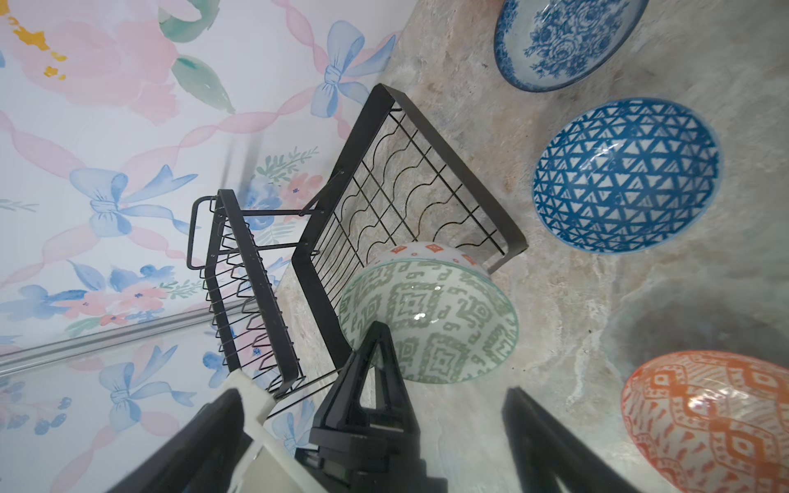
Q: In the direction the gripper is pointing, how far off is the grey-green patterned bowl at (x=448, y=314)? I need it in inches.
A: 4.7in ahead.
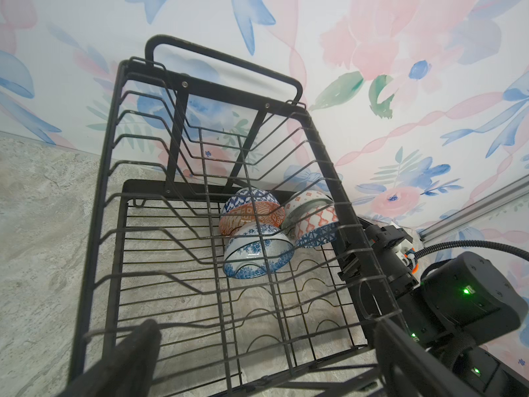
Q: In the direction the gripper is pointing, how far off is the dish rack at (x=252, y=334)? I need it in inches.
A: 6.2in ahead.
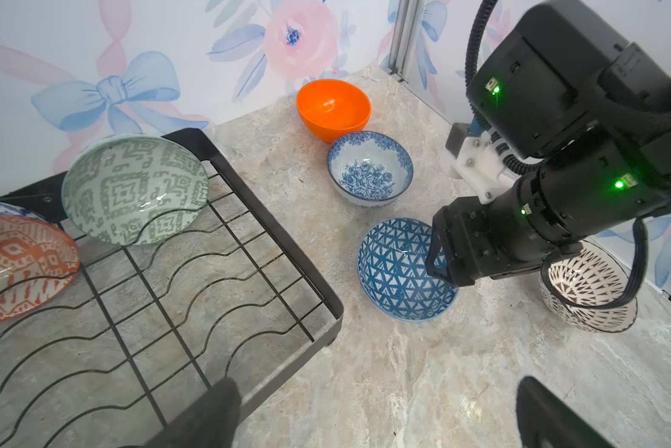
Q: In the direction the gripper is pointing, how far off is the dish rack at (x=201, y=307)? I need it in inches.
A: 6.5in ahead.
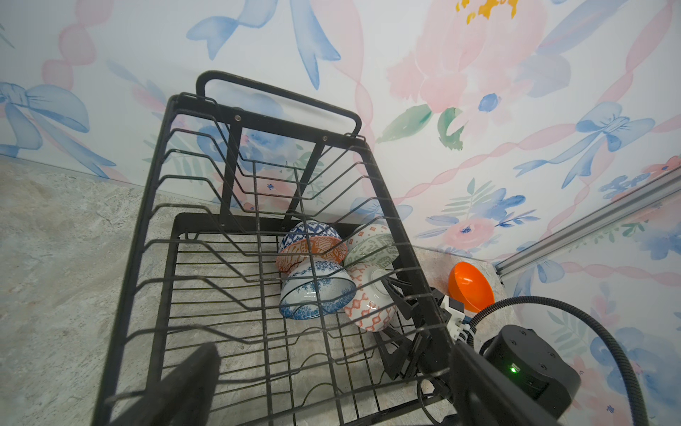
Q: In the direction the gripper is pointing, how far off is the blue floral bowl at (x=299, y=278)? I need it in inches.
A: 8.2in ahead.
